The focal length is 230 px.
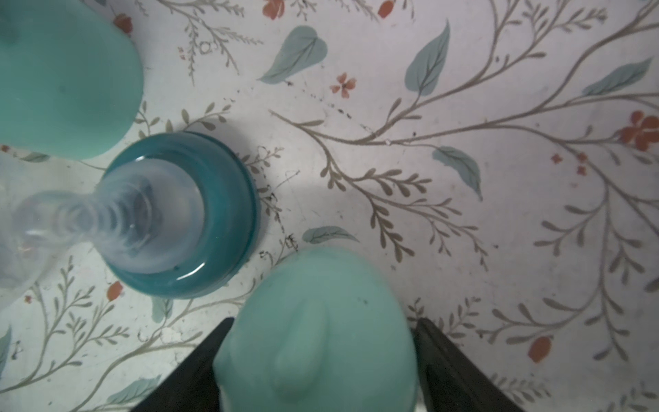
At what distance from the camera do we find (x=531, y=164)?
9.9cm

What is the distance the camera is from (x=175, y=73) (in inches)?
4.42

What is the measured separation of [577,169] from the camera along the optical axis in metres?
0.098

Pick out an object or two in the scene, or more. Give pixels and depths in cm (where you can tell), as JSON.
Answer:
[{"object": "cap", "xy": [313, 339]}, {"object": "collar", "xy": [232, 213], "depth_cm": 9.0}, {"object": "worktop", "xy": [500, 90], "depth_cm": 10.1}]

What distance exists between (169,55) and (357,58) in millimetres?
92

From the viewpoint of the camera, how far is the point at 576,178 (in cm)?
9.8

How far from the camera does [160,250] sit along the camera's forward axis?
0.082 meters

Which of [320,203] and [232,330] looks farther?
[320,203]

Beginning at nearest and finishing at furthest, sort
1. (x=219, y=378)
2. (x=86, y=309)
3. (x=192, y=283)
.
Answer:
(x=219, y=378), (x=192, y=283), (x=86, y=309)

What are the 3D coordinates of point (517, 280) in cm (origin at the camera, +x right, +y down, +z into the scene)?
(8.2, 3.1, 9.8)

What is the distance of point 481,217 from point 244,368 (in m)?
0.104

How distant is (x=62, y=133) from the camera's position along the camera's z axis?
9.5 cm

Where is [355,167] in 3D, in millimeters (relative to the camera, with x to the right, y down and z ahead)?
(13, -15, 105)

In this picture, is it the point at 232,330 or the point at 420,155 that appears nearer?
the point at 232,330

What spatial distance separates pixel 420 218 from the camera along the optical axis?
0.102 m

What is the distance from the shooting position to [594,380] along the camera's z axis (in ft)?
0.312

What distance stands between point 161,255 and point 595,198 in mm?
175

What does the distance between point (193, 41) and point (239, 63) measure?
2.6 centimetres
